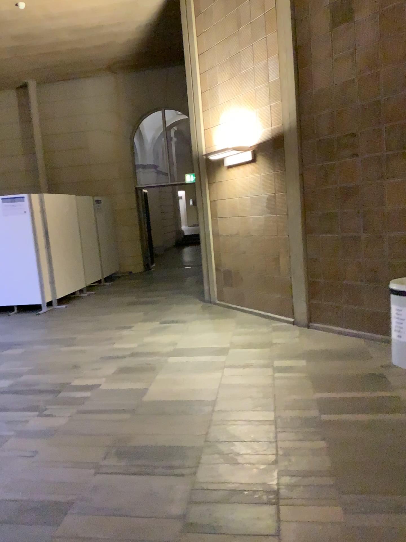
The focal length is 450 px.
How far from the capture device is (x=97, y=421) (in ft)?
10.6

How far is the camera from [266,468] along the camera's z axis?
8.24ft

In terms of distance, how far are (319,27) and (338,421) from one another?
3825 millimetres

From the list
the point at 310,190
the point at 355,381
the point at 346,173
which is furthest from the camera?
the point at 310,190

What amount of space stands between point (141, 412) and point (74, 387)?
884 millimetres

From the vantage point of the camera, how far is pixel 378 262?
4.43 m

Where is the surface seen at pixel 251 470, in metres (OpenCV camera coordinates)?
(0.28, 1.14, 2.50)

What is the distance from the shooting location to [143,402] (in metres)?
3.49

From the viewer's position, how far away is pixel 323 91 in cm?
463

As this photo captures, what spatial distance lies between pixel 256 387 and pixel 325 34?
3.53 m

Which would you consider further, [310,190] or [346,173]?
[310,190]

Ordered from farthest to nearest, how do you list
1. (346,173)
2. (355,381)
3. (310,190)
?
(310,190), (346,173), (355,381)

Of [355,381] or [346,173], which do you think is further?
[346,173]

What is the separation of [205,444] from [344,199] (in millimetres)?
2927

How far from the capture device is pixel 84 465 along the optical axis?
2658 millimetres

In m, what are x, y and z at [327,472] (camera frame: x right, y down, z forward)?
(0.68, 1.12, 2.42)

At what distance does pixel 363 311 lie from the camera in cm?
461

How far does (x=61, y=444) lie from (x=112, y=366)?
144cm

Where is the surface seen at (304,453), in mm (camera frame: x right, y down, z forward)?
(600, 1099, 2627)

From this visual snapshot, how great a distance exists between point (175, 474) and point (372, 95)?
369cm

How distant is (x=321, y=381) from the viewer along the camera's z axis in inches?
143

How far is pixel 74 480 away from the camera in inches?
99.1
